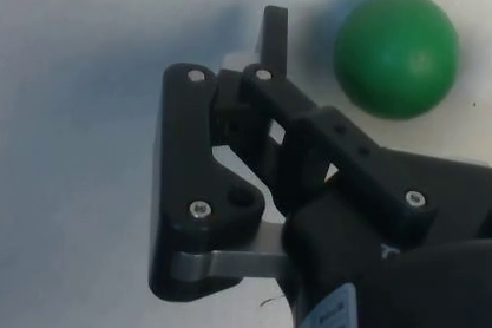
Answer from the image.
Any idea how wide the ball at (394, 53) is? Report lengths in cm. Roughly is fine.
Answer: 4 centimeters wide.
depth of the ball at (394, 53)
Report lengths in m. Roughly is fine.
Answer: The depth is 0.23 meters.
